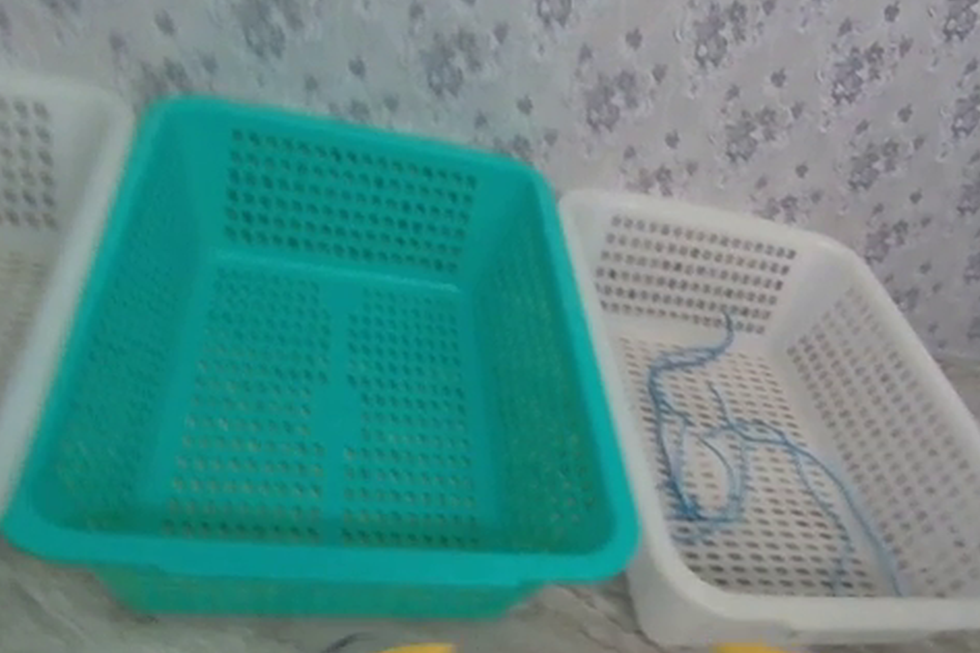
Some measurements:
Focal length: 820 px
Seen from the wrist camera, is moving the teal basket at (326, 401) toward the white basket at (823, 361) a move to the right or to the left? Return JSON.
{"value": "right"}

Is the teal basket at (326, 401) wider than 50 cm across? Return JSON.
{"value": false}

